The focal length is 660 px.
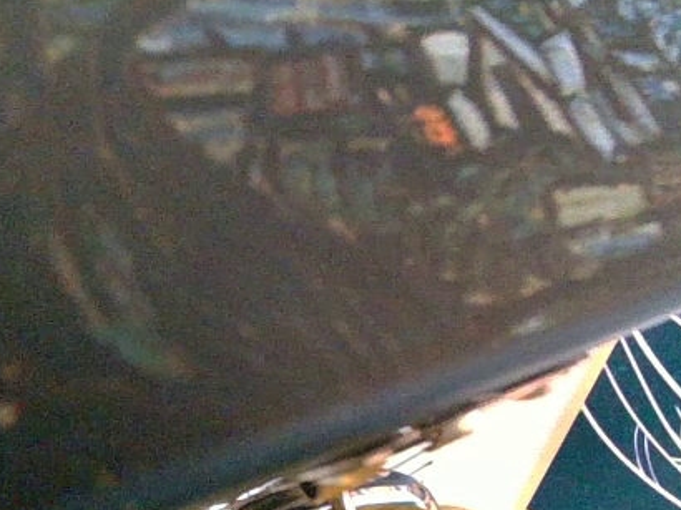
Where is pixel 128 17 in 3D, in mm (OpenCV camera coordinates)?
(-20, -23, 63)

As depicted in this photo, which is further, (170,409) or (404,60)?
(404,60)

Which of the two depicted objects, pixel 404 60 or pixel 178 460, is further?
pixel 404 60

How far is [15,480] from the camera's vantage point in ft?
0.152

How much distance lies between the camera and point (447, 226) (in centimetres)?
6.9

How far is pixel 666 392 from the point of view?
0.624 m

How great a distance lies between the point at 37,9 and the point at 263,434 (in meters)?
0.043

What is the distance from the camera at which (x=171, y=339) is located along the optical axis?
54 mm

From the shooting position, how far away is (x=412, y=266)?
6.5 centimetres

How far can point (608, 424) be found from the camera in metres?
0.652

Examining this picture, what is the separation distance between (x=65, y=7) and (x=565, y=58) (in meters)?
0.058

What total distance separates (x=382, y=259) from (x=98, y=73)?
0.032 m

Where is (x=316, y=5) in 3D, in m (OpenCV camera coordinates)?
(-0.003, -0.026, 0.072)

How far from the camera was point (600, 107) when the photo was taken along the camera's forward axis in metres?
0.084

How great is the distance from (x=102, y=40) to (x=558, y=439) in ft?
2.282

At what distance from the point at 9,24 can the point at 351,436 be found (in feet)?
0.157

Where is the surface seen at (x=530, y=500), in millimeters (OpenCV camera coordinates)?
(201, 260, 692)

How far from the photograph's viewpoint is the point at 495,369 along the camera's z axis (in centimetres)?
6.5

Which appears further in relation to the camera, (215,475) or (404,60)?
(404,60)

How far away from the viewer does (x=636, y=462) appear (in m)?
0.635
